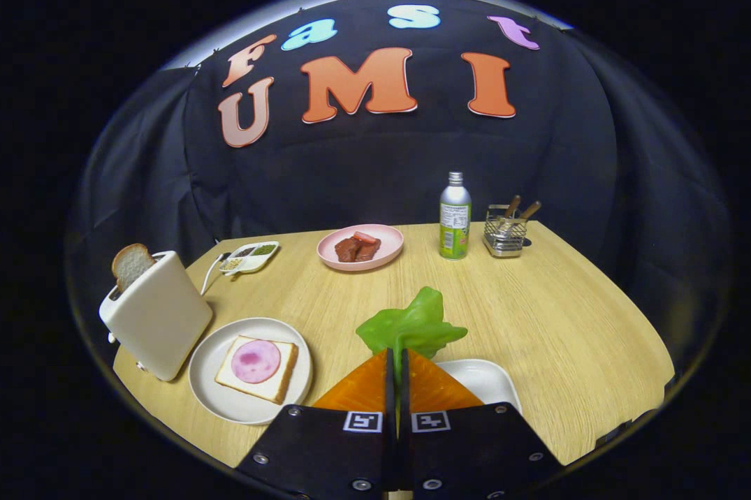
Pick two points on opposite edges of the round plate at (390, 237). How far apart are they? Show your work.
Actual size ≈ 21.3 cm
Edge pixels: (318, 255), (403, 240)
Size in pixels = √((403 − 318)² + (255 − 240)²) = 86 px
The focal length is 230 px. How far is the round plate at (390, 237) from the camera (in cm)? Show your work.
Distance = focal length × actual size ÷ size in pixels = 230 × 21.3 ÷ 86 = 57.0 cm
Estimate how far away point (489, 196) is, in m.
0.70
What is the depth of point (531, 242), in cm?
54.6
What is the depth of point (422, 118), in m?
0.57
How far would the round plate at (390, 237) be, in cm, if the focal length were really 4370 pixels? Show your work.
Distance = focal length × actual size ÷ size in pixels = 4370 × 21.3 ÷ 86 = 1082.3 cm
